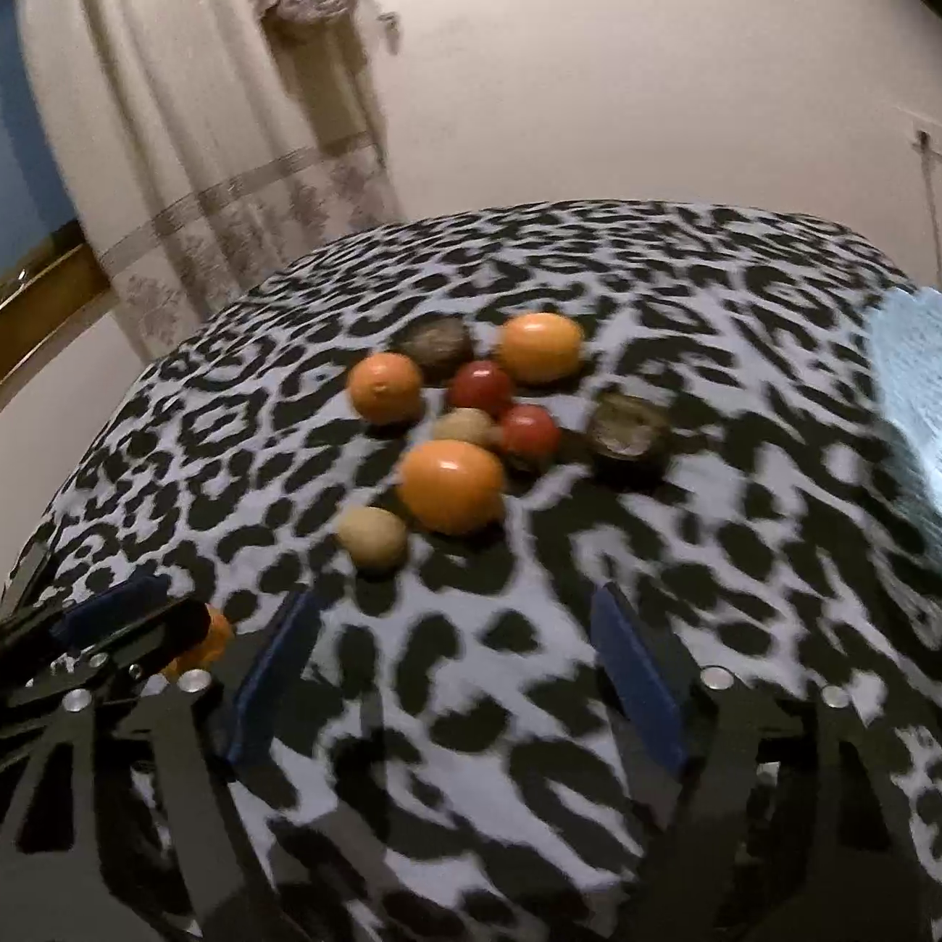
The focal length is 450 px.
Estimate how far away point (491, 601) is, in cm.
15.6
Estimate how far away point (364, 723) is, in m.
0.136
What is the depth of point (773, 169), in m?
0.644
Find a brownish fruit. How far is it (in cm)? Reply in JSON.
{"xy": [374, 537], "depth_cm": 16.7}
